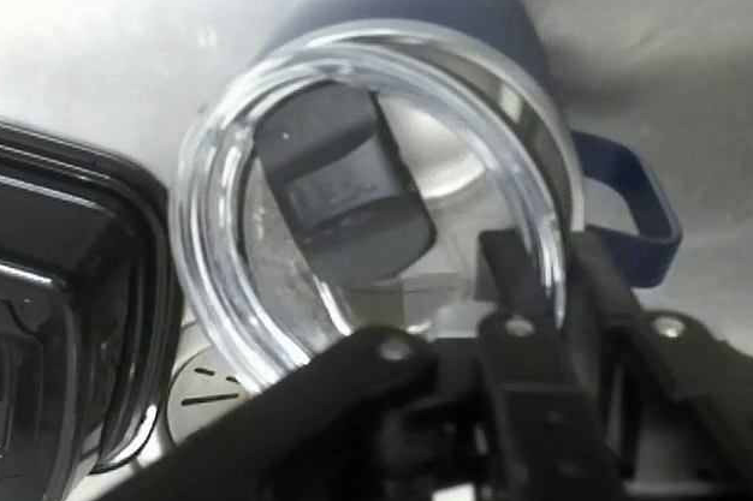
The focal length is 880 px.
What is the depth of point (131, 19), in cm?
28.6
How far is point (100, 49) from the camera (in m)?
0.29
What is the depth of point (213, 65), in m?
0.29
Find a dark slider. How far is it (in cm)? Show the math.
Position in the image: (342, 183)
Endpoints: (298, 92), (385, 280)
Size in pixels = sqrt((385 - 298)^2 + (280 - 92)^2) = 207 px
True size ≈ 4.6 cm
Distance = focal length * true size / size in pixels = 880 * 4.6 / 207 = 19.6 cm
